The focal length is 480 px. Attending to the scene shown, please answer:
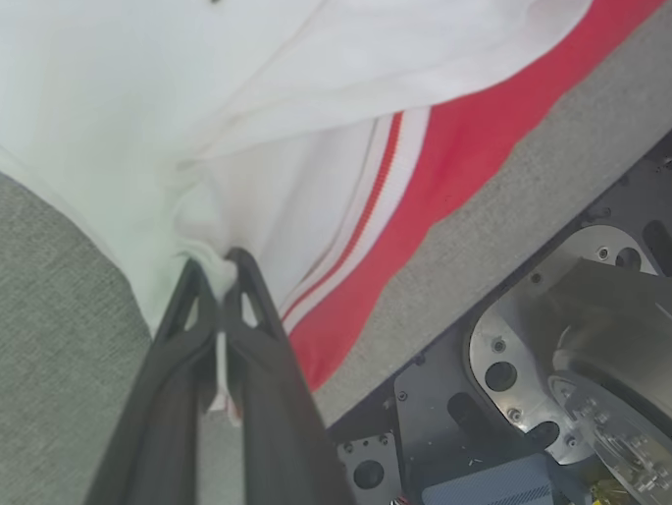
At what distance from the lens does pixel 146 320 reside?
133mm

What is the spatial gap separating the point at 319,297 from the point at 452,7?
0.092m

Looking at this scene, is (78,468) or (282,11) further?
(78,468)

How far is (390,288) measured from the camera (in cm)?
17.2

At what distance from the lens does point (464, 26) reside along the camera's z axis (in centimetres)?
14.3

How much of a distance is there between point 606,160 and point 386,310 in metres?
0.094

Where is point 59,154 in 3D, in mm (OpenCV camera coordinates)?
(-72, -26, 114)

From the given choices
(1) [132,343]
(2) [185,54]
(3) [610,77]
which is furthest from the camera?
(3) [610,77]

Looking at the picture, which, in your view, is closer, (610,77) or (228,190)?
(228,190)

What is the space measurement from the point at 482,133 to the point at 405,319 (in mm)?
67

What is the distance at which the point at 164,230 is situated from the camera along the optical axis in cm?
12.3

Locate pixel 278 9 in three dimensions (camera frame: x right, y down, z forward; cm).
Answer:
(-1.5, -6.3, 12.0)

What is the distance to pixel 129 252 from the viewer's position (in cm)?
12.4

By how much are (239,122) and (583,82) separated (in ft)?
0.404

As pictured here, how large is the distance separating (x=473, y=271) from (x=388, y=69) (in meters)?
0.079

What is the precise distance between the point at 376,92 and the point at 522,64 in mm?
49

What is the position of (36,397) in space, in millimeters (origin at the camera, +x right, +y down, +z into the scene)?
(-89, 44, 131)

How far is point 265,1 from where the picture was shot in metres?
0.118

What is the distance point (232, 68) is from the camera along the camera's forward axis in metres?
0.119

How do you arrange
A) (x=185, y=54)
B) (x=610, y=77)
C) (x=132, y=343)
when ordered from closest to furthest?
(x=185, y=54), (x=132, y=343), (x=610, y=77)

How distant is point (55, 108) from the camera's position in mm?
110

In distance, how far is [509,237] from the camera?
7.11 inches

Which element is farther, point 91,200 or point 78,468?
point 78,468
